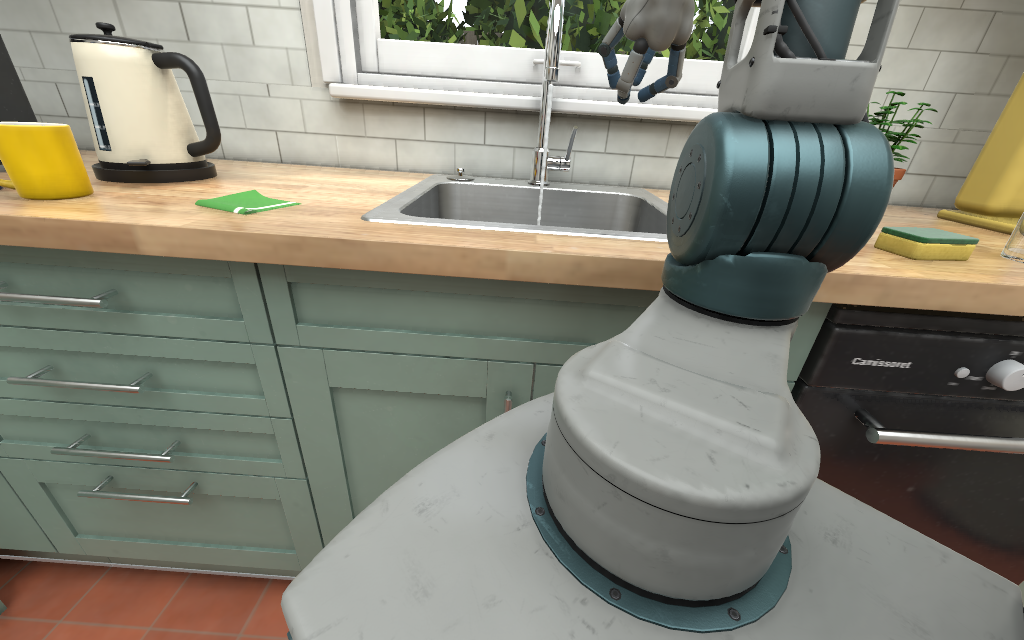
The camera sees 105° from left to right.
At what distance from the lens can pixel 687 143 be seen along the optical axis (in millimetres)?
321

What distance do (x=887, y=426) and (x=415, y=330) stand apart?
0.74m

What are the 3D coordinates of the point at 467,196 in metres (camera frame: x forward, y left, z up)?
(0.942, 0.105, 0.291)

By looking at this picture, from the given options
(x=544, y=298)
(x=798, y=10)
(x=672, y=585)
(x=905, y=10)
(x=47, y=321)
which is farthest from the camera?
(x=905, y=10)

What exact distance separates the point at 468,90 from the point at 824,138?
34.06 inches

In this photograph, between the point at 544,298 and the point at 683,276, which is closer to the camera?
the point at 683,276

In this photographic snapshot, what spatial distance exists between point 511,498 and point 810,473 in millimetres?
155

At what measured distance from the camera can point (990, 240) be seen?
2.320 feet

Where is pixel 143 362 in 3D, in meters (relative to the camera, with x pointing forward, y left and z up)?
(0.639, 0.590, -0.068)

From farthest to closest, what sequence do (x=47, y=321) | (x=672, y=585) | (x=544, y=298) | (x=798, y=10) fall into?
(x=47, y=321)
(x=544, y=298)
(x=798, y=10)
(x=672, y=585)

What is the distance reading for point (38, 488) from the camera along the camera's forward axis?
77.4 cm

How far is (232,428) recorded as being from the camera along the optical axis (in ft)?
2.25

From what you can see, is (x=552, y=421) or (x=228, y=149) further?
(x=228, y=149)

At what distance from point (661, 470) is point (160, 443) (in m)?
0.90

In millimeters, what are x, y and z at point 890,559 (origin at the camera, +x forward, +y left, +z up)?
(224, -212, -134)

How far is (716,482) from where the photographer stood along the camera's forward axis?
0.17m

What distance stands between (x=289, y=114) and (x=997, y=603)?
1292 mm

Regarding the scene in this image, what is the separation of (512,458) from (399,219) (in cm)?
41.2

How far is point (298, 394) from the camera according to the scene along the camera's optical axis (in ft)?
2.12

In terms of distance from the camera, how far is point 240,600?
94.2cm

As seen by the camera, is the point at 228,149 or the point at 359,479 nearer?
the point at 359,479

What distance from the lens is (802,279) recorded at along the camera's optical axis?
0.28m

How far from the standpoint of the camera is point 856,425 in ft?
2.03
